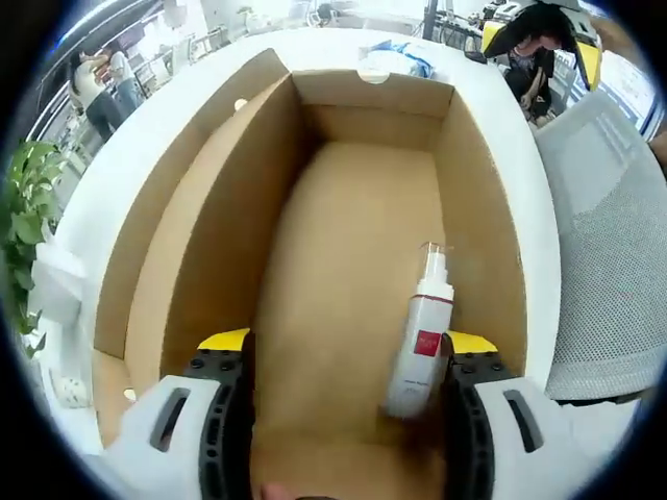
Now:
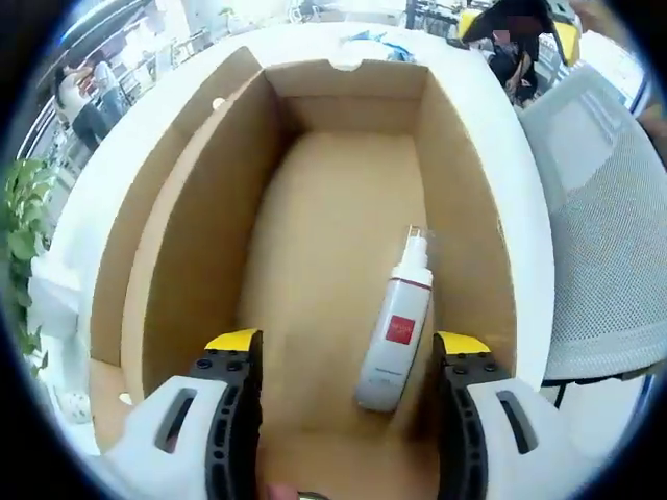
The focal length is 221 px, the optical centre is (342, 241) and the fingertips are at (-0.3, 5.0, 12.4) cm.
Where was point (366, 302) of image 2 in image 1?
[387, 312]
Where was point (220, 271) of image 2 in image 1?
[243, 274]
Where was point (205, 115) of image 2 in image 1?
[227, 114]
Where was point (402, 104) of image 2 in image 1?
[425, 121]
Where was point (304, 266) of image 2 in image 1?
[326, 274]
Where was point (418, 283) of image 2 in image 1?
[441, 299]
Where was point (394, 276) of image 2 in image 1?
[419, 293]
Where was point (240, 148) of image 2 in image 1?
[266, 153]
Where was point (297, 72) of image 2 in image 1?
[324, 80]
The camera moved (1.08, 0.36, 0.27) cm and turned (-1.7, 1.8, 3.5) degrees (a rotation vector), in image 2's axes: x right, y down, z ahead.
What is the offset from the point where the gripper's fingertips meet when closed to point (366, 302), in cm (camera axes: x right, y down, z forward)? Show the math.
Same point in image 1: (387, 312)
Lens distortion: too large to triangulate
Estimated depth ≈ 15.0 cm
Right of the camera = (x - centre x) × depth / focal length = (366 - 342) × 15.0 / 221 = 1.6 cm
Down from the camera = (y - centre y) × depth / focal length = (302 - 241) × 15.0 / 221 = 4.1 cm
Offset = (right, down, depth) - fingertips = (1.6, 4.1, 15.0) - (-0.3, 5.0, 12.4) = (1.9, -0.9, 2.6) cm
Between the fingers? no
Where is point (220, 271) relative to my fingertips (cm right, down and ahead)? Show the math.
Same point in image 1: (243, 274)
Lens distortion: too large to triangulate
Estimated depth ≈ 13.0 cm
Right of the camera ≈ -8.2 cm
Down from the camera ≈ 2.0 cm
Offset = (right, down, depth) - fingertips = (-8.2, 2.0, 13.0) - (-0.3, 5.0, 12.4) = (-7.9, -3.0, 0.6) cm
Between the fingers? no
